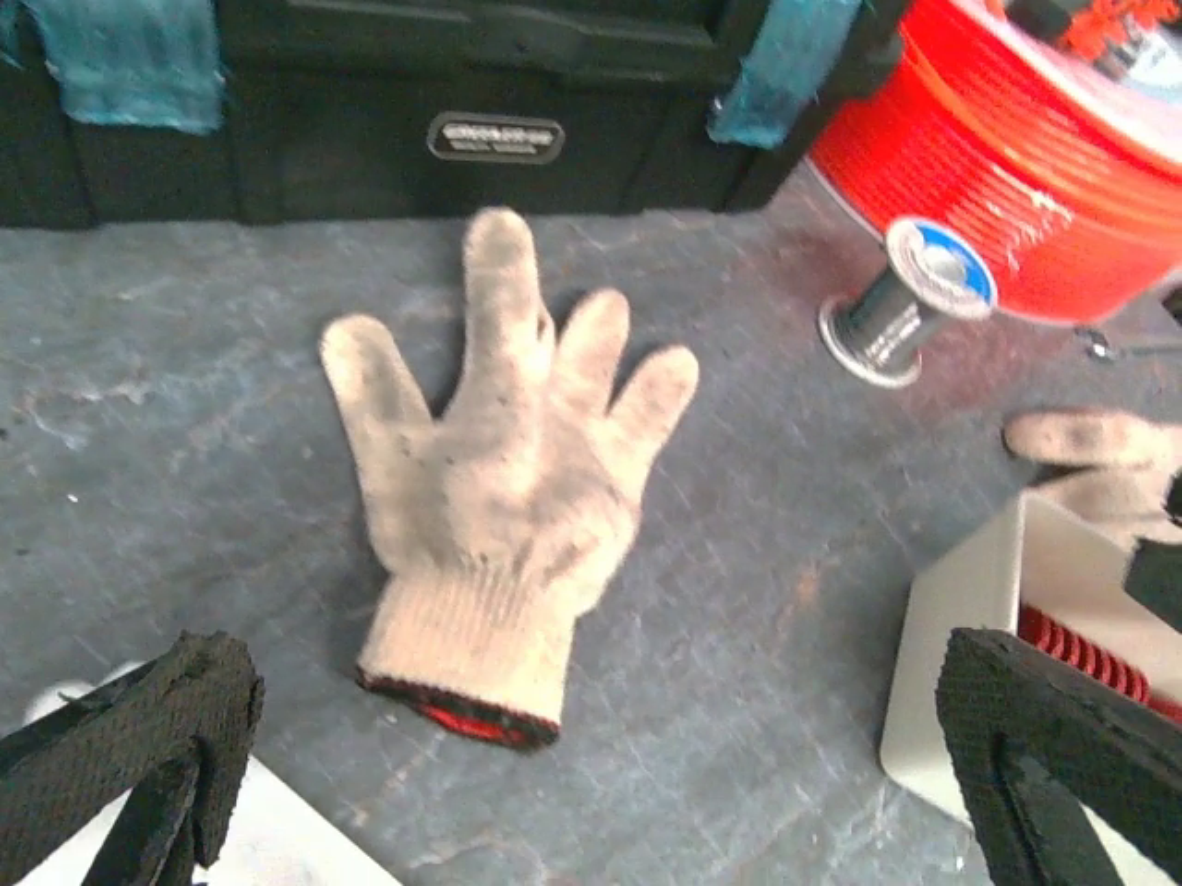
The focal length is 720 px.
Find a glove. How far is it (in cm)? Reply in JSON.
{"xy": [503, 506], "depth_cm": 25.2}
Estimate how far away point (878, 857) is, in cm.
25.7
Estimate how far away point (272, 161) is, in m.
0.294
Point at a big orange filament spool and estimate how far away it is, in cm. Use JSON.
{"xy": [1000, 139], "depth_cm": 39.2}
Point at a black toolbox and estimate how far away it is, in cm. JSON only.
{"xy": [375, 109], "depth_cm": 28.8}
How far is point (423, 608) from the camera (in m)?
0.235
